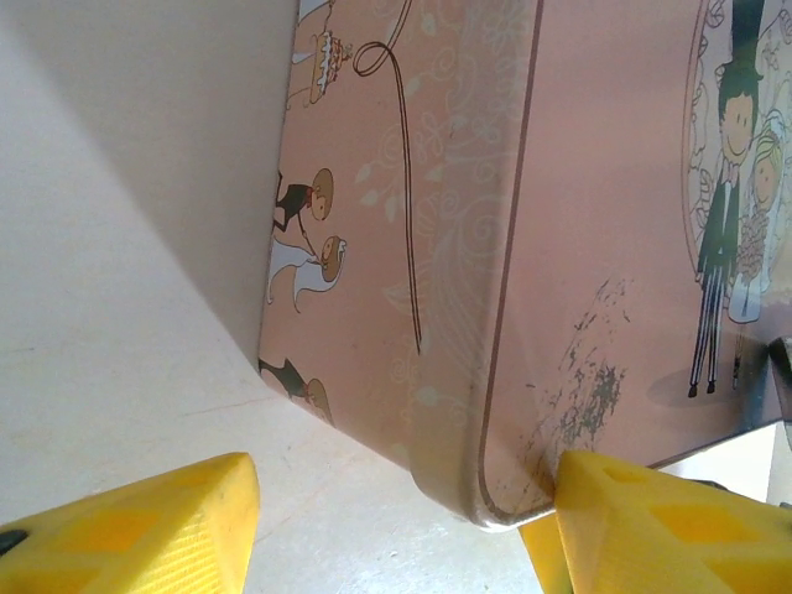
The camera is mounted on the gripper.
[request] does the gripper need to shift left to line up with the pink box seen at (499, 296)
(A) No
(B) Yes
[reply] (A) No
